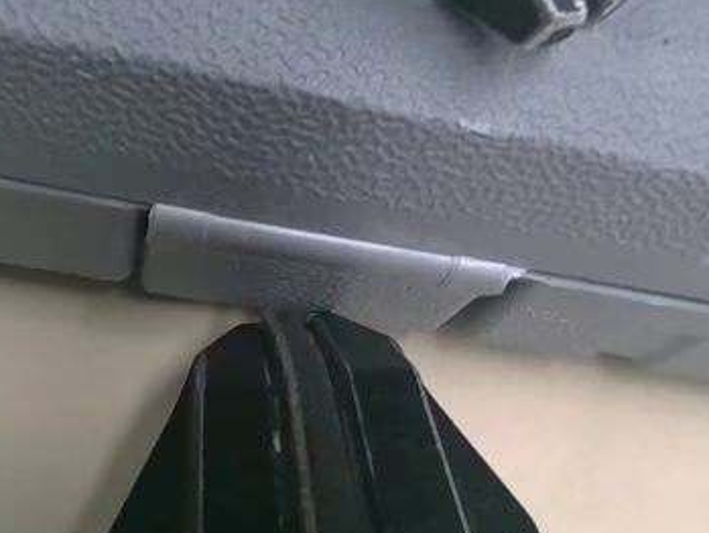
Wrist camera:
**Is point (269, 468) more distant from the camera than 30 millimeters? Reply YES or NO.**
YES

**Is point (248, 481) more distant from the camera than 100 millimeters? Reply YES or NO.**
NO

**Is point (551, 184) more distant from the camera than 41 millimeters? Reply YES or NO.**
YES

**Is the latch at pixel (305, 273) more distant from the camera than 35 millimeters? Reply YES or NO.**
YES

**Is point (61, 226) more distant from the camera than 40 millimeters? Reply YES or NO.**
YES

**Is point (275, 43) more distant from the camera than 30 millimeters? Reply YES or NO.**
YES

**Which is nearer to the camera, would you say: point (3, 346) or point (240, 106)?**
point (240, 106)

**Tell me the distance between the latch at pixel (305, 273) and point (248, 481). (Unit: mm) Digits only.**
28

